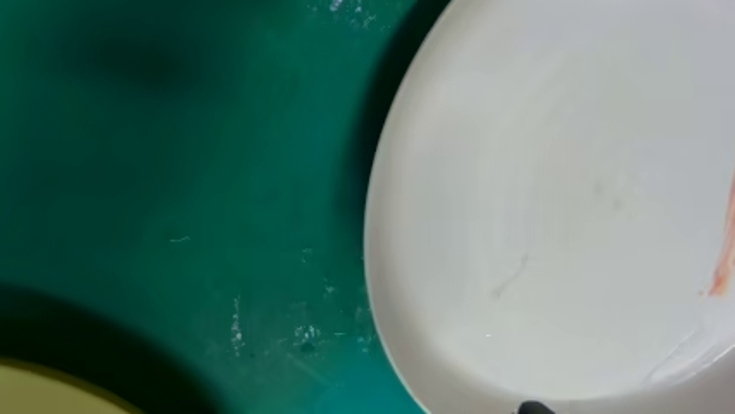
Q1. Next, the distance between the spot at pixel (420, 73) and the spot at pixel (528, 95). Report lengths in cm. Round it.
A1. About 3 centimetres

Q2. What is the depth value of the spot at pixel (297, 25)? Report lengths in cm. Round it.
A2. About 14 centimetres

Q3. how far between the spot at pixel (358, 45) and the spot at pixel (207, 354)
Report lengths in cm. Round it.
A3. About 10 centimetres

